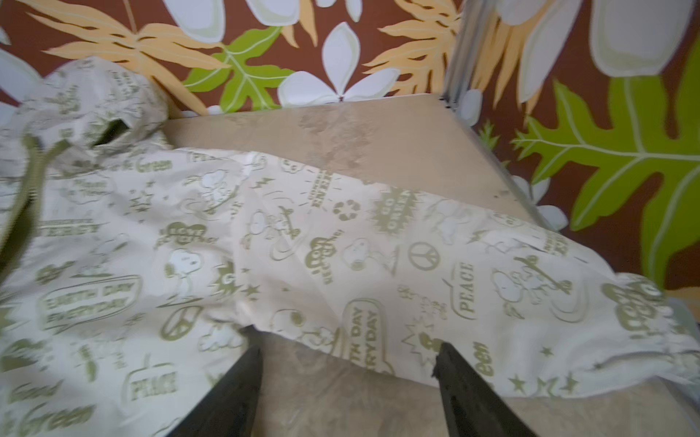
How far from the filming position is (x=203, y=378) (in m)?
0.169

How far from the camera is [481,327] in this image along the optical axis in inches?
7.95

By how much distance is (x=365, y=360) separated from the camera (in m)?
0.184

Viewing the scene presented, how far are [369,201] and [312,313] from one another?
0.462 ft

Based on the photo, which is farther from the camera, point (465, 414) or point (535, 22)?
point (535, 22)

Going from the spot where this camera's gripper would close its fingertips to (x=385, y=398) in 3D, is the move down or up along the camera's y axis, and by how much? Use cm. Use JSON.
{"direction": "down", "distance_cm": 6.9}

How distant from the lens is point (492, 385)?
178 millimetres

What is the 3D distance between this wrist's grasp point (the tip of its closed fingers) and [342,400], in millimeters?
104

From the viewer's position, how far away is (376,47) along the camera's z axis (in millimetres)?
428

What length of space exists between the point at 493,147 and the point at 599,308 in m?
0.307

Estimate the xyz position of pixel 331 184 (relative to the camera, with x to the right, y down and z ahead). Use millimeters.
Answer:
(-20, -38, 304)

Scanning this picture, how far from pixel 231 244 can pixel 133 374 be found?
0.375 ft

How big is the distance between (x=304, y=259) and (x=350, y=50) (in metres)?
0.362

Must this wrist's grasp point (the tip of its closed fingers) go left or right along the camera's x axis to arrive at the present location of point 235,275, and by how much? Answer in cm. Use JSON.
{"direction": "left", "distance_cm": 10.2}

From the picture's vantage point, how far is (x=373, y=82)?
47.0 cm

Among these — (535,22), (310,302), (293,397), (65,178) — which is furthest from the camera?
(535,22)

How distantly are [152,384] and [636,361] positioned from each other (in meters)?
0.344

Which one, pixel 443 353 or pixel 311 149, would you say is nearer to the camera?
pixel 443 353

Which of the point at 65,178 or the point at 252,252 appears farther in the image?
the point at 65,178

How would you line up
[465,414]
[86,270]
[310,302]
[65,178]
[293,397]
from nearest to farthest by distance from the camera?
1. [465,414]
2. [293,397]
3. [310,302]
4. [86,270]
5. [65,178]

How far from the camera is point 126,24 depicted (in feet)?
1.168

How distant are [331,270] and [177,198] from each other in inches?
8.04

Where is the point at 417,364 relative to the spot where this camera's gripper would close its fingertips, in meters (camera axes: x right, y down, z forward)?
(0.051, 0.052, 0.088)

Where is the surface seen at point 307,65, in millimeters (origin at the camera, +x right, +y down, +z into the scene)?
(-72, -250, 432)

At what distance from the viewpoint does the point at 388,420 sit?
166 millimetres

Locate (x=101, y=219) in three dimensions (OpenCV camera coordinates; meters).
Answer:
(-0.274, 0.002, 0.272)

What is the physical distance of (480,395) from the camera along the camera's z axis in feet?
0.224
